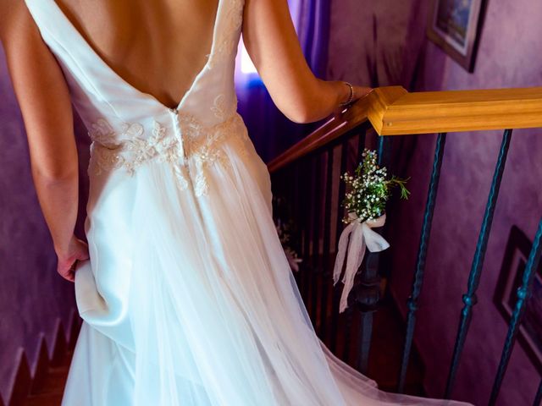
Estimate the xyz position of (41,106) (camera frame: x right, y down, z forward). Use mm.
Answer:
(-513, -214, 1247)

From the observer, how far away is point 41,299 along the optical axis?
273 cm

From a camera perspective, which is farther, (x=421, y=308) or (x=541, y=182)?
(x=421, y=308)

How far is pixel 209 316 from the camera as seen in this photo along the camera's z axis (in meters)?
1.38

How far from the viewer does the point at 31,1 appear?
114 centimetres

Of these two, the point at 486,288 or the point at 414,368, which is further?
the point at 414,368

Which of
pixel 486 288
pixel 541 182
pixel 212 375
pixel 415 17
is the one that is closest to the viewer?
pixel 212 375

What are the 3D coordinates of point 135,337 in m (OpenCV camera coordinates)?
(-0.35, 0.35, 1.45)

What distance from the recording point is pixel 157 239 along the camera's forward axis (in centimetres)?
138

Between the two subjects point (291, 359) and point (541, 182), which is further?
point (541, 182)

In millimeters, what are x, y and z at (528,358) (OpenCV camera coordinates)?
(1232, 743, 2672)

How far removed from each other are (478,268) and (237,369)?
0.68 meters

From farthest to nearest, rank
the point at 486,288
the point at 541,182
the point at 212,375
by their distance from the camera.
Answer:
the point at 486,288 → the point at 541,182 → the point at 212,375

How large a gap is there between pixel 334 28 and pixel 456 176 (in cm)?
127

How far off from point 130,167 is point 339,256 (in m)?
0.60

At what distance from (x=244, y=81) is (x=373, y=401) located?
2.32 m

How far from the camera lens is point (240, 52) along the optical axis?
3373mm

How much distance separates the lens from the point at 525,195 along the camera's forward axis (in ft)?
8.42

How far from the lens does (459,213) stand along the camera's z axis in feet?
10.6

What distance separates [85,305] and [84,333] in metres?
0.12

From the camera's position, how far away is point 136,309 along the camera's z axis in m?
1.42

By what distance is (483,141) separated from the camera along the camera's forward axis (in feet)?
9.62

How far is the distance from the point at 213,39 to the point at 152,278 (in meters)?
0.60
